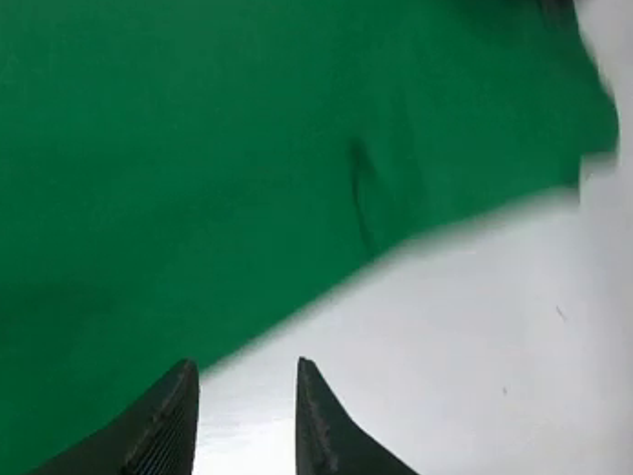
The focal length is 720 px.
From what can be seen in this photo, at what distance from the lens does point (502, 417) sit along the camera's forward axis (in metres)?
0.47

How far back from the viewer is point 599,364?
0.53 metres

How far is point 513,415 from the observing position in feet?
1.56

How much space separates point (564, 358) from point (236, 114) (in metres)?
0.31

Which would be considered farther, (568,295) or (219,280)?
(568,295)

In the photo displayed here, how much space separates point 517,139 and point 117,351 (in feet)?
0.87

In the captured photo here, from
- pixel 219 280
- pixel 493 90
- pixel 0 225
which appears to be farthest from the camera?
pixel 493 90

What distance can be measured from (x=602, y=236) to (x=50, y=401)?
1.303ft

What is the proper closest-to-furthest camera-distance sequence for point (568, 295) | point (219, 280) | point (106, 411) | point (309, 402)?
point (309, 402), point (106, 411), point (219, 280), point (568, 295)

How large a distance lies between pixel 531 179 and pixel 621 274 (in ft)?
0.46

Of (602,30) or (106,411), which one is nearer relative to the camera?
(106,411)

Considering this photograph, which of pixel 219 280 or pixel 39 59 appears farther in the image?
pixel 219 280

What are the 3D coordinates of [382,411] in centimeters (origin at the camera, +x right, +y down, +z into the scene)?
(3.7, 10.0, 40.6)

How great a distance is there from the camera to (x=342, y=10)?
0.37m

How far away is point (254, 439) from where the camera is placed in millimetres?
354

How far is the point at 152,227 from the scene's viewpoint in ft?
1.04

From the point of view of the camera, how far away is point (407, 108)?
1.293 feet

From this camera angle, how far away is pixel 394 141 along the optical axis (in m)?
0.39

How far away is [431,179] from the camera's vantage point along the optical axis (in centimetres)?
40.6

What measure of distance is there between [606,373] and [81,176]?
41.7 cm

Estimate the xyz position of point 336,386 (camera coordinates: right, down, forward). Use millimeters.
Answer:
(11, 81, 385)

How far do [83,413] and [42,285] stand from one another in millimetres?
59

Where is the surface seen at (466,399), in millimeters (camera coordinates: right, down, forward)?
(93, 101, 448)
